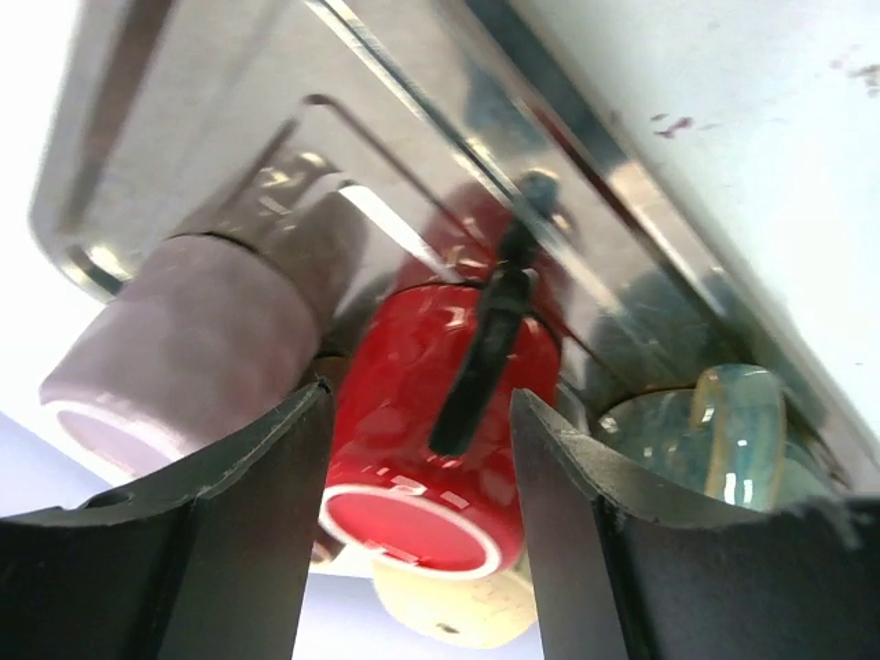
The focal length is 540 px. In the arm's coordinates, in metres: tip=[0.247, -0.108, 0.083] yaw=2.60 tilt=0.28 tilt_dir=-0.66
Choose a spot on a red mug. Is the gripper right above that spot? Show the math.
Red mug: at (420, 494)
Going straight down, the gripper lands at: (482, 238)
Offset right in the picture: about 0.004 m
Offset up in the picture: about -0.028 m
Picture right, in the arm's axes = (cos(yaw), sin(yaw)) = (cos(2.60), sin(2.60)) = (-0.857, 0.516)
Picture up, in the arm's axes = (-sin(yaw), cos(yaw)) = (-0.516, -0.857)
Move = offset right * picture right + offset up * picture up = 0.004 * (-0.857, 0.516) + (-0.028) * (-0.516, -0.857) = (0.011, 0.026) m
Goal = tip + move = (0.247, -0.108) + (0.011, 0.026) = (0.258, -0.082) m
Length of the move = sqrt(0.011^2 + 0.026^2) = 0.028 m
Lined up (within 0.02 m)? 0.028 >= 0.02, so no
